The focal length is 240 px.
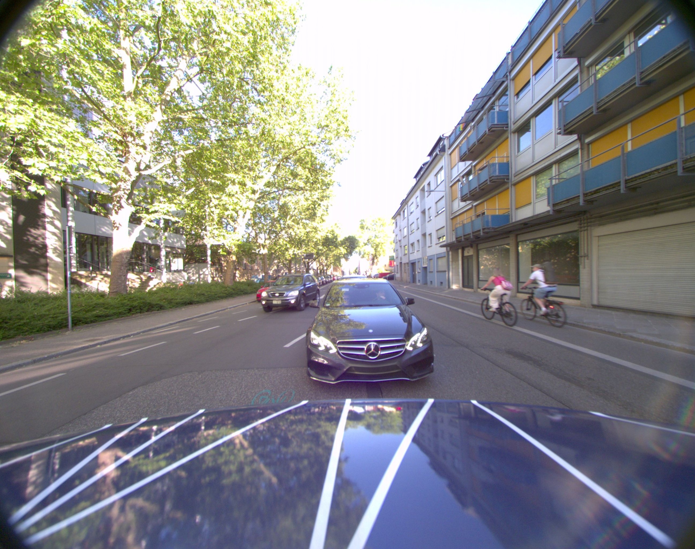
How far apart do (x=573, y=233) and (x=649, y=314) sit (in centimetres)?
370

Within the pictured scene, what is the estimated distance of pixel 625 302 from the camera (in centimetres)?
783

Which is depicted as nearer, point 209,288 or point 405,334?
point 405,334

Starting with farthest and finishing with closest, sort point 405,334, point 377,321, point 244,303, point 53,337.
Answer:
point 244,303 > point 53,337 > point 377,321 > point 405,334

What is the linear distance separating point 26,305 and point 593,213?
1895cm

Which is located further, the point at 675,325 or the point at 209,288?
the point at 209,288

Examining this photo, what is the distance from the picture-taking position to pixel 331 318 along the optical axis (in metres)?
4.62

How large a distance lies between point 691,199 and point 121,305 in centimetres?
1801

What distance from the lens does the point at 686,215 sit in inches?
251

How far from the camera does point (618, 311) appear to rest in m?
8.01

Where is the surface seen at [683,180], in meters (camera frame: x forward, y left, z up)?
(5.27, -7.23, 2.10)

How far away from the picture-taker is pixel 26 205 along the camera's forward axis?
41.6ft

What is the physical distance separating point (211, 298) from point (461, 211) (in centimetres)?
1904

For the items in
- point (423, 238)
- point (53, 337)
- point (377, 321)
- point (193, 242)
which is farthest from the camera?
point (193, 242)

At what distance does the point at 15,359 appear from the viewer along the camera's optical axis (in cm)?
554

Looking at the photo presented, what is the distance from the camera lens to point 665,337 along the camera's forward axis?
5615mm

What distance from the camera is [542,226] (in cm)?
1083

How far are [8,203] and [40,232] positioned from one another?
1.71m

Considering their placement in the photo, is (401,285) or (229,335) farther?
(401,285)

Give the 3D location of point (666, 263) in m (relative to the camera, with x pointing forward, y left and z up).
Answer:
(6.77, -8.83, 0.38)

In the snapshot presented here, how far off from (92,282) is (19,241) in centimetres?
367

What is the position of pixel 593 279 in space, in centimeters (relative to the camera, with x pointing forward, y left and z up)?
(881, -883, -8)

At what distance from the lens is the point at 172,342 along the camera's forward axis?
6874 mm
